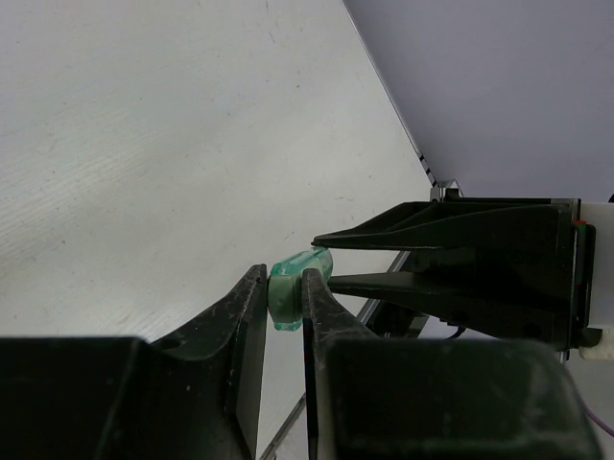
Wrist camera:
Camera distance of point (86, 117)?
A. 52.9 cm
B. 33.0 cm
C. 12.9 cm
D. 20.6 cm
B.
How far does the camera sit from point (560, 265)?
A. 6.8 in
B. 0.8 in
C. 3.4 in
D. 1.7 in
A.
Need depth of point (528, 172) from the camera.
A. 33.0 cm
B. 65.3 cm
B.
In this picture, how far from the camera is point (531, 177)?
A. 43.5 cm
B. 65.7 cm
B.
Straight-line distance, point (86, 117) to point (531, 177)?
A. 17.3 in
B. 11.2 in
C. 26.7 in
C.
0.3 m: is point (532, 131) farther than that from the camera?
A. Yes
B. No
A.
